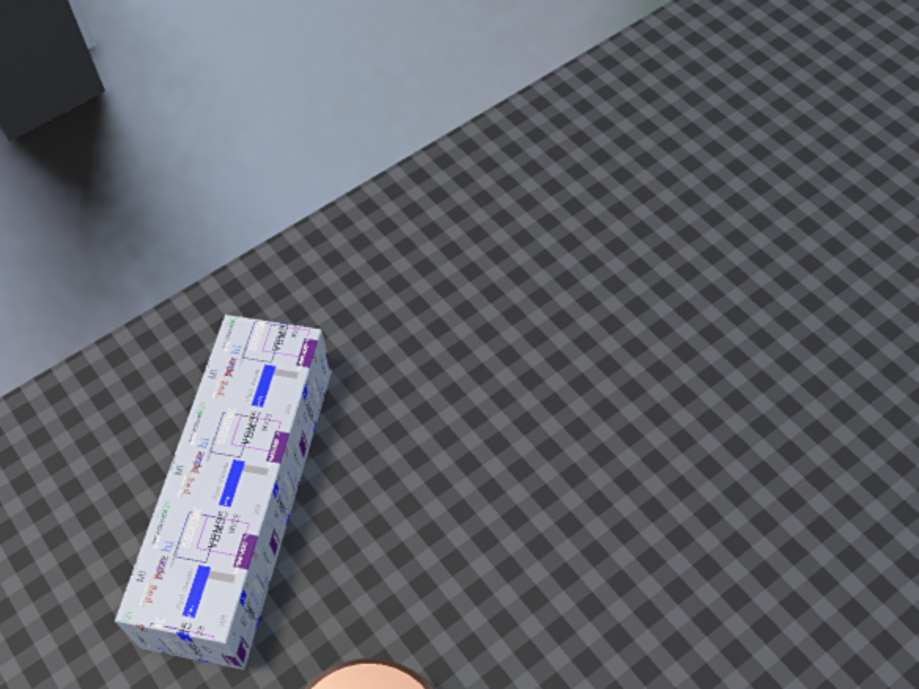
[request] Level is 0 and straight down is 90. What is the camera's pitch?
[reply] Around 58 deg
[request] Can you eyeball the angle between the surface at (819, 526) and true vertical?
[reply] Around 90 deg
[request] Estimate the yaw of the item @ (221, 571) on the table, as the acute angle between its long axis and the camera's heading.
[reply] Around 12 deg
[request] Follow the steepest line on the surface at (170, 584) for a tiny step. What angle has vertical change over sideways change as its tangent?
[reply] Around 0 deg
